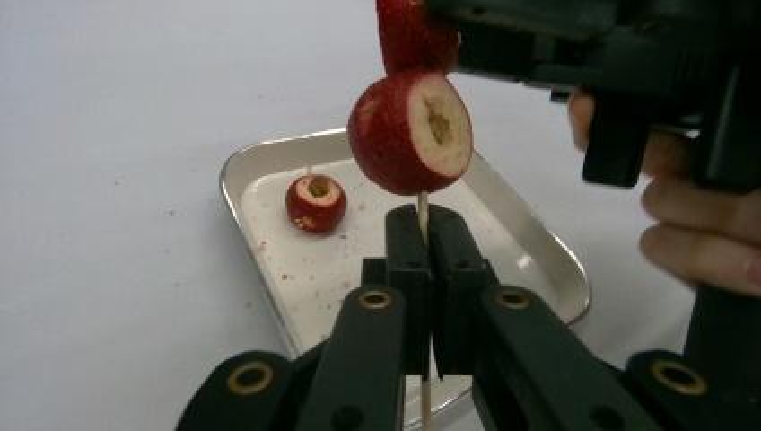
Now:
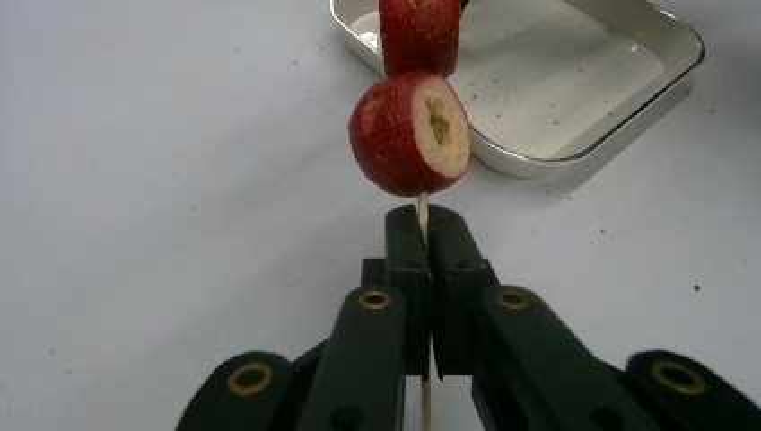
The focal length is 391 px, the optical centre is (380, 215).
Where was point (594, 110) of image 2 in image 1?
hidden
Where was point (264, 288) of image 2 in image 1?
out of view
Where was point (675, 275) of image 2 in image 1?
out of view
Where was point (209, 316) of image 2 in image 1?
out of view
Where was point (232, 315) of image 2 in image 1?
out of view
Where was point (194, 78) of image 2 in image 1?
[50, 207]
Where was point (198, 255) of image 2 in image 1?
out of view
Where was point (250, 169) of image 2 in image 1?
[40, 345]
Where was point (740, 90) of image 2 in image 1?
[627, 345]
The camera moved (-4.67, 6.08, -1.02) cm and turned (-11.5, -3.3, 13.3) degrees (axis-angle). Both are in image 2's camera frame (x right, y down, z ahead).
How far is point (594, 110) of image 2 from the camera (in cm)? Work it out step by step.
Same point in image 1: hidden, so can't triangulate
Depth by eye ≈ 18.7 cm
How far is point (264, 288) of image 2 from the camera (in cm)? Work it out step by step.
Same point in image 1: out of view, so can't triangulate
Depth by eye ≈ 13.4 cm
